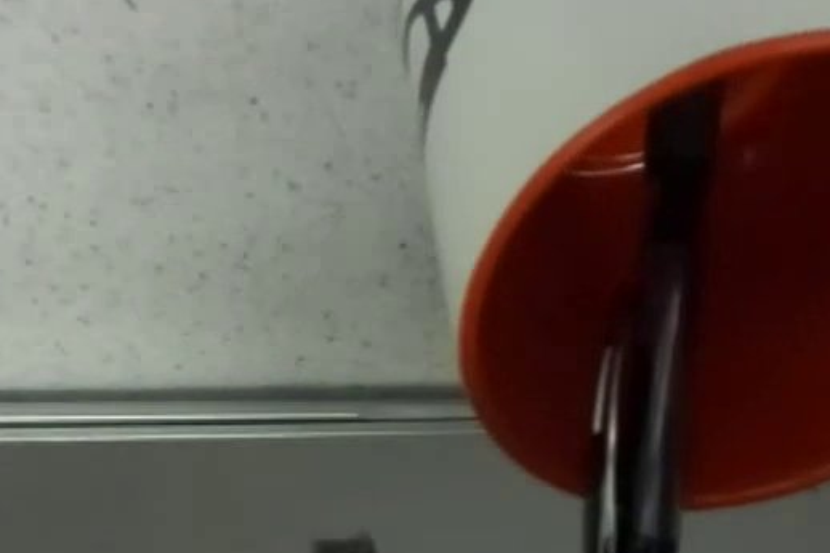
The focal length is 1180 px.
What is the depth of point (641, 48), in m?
0.14
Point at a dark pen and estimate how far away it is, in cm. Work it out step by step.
Location: (652, 390)
Edges: (598, 384), (682, 392)
Size in pixels = sqrt((682 - 598)^2 + (392 - 384)^2) = 84 px
Real size ≈ 1.3 cm
Depth = focal length * real size / size in pixels = 1180 * 1.3 / 84 = 18.3 cm
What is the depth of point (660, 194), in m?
0.18
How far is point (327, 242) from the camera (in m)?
0.26
